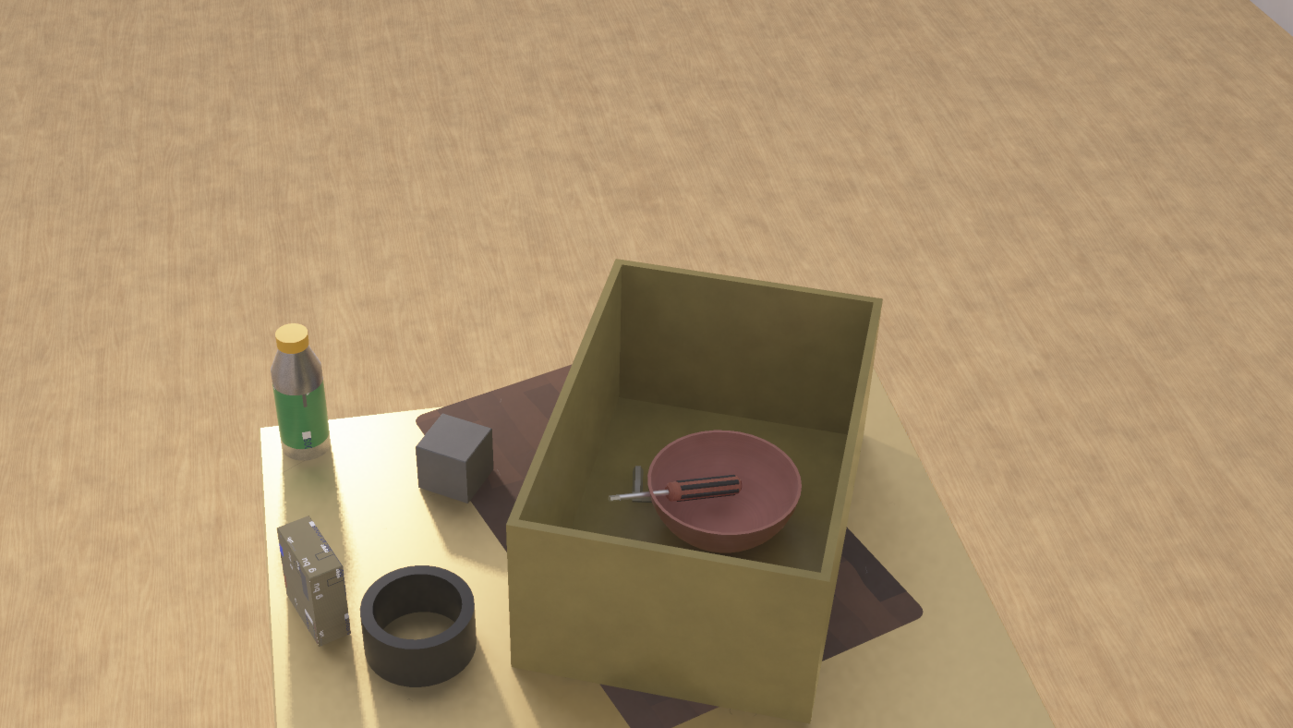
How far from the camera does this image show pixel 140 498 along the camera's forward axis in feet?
9.194

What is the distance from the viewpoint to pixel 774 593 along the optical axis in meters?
1.328

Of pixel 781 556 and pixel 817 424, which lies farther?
pixel 817 424

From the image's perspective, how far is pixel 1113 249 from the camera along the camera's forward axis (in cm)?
344.8

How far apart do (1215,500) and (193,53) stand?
251.6cm

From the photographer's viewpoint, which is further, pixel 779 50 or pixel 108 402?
pixel 779 50

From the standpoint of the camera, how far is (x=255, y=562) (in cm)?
269.5

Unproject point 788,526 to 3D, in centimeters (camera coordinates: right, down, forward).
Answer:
(13.4, 15.3, 159.4)

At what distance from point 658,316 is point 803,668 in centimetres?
42.6

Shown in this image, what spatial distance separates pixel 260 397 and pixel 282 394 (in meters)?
1.450

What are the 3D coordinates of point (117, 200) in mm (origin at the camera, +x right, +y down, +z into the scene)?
(-1094, -339, 3493)

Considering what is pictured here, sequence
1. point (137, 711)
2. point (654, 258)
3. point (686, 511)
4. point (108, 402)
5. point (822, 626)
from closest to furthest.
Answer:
point (822, 626) < point (686, 511) < point (137, 711) < point (108, 402) < point (654, 258)

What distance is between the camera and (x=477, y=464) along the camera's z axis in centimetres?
160.4

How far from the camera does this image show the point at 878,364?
3.134 metres

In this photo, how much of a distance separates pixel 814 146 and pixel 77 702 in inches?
78.76

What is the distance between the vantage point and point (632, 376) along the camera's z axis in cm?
171.4

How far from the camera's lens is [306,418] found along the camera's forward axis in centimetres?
161.9
